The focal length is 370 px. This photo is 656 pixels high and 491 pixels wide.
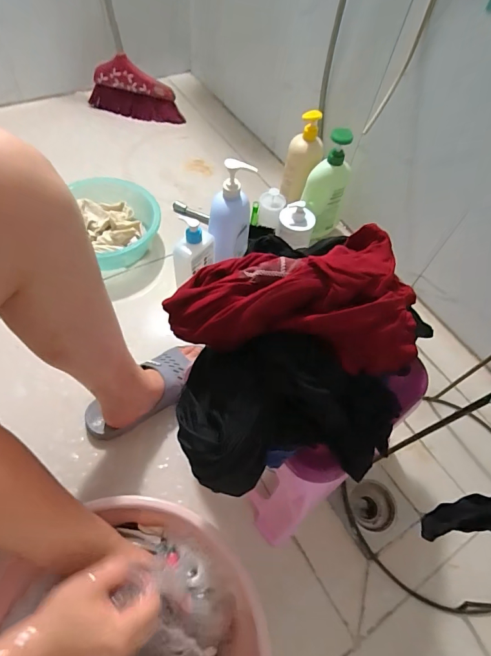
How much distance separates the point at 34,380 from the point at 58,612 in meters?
0.492

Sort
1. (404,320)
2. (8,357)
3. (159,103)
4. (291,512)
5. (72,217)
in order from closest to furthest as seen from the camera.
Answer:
(404,320), (72,217), (291,512), (8,357), (159,103)

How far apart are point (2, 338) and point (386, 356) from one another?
772 mm

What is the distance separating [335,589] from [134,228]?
0.823 metres

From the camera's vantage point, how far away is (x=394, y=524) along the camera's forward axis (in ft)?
2.108

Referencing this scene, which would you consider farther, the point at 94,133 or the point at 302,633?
the point at 94,133

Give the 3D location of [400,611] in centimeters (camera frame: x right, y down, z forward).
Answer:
(24.2, 44.2, 58.4)

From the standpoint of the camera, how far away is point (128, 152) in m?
1.202

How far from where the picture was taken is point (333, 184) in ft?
2.824

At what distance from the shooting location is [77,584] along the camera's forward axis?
35.0cm

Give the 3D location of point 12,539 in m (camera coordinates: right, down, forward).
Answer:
(-0.217, 0.198, 0.349)

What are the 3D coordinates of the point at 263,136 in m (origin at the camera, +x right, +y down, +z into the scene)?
(0.064, -0.692, 1.353)

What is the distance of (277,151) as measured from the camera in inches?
53.95

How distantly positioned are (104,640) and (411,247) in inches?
34.56

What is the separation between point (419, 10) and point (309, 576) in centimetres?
97.2

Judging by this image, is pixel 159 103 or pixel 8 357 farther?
pixel 159 103

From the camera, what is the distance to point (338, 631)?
1.808 ft

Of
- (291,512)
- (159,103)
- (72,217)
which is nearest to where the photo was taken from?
(72,217)

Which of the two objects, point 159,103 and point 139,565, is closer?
point 139,565

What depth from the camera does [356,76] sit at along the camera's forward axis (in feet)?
2.720

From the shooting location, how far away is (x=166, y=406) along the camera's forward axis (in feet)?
2.290

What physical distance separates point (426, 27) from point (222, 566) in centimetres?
95.1

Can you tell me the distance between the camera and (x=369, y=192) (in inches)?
34.01
